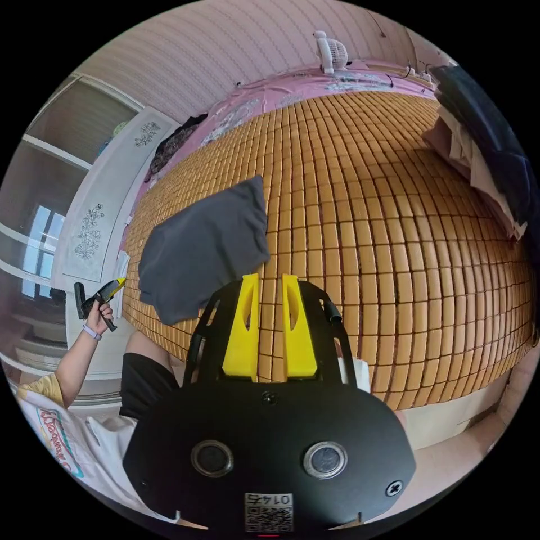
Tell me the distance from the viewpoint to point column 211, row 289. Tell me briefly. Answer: In this image, the depth of point column 211, row 289 is roughly 28.1 cm.
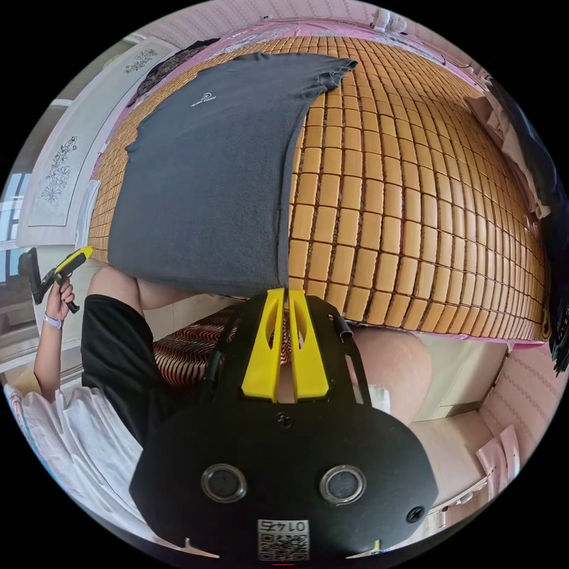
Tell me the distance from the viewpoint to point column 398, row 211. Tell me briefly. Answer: In this image, the depth of point column 398, row 211 is roughly 13.7 cm.
